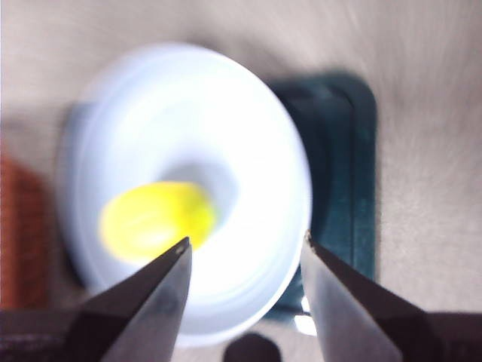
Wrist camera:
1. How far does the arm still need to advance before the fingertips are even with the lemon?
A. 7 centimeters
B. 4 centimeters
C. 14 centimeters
A. 7 centimeters
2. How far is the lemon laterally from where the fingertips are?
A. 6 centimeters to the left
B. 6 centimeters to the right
A. 6 centimeters to the left
